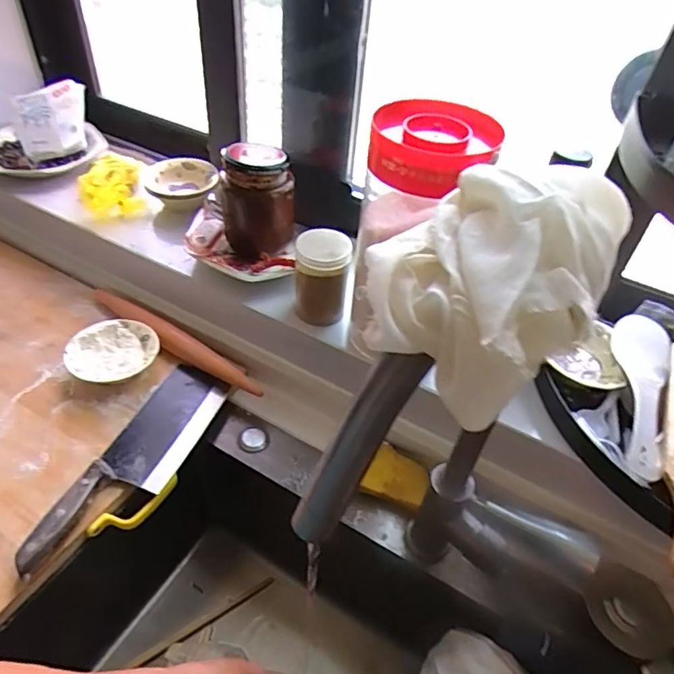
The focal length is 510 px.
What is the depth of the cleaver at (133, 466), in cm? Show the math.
Opposite edges: (204, 373), (24, 578)
True size ≈ 30.4 cm
Size in the image = √((204 − 24)² + (578 − 373)²) = 273 px
Distance = focal length × true size / size in the image = 510 × 30.4 / 273 = 56.8 cm
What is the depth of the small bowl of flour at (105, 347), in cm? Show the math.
Opposite edges: (65, 367), (157, 336)
True size ≈ 12.8 cm
Size in the image = √((157 − 65)² + (367 − 336)²) = 97 px
Distance = focal length × true size / size in the image = 510 × 12.8 / 97 = 67.3 cm
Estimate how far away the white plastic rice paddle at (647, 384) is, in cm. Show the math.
Opposite edges: (643, 315), (643, 483)
True size ≈ 17.5 cm
Size in the image = 483 − 315 = 168 px
Distance = focal length × true size / size in the image = 510 × 17.5 / 168 = 53.1 cm
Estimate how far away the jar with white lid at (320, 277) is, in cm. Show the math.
Opposite edges: (323, 228), (323, 326)
True size ≈ 12.0 cm
Size in the image = 326 − 228 = 98 px
Distance = focal length × true size / size in the image = 510 × 12.0 / 98 = 62.4 cm
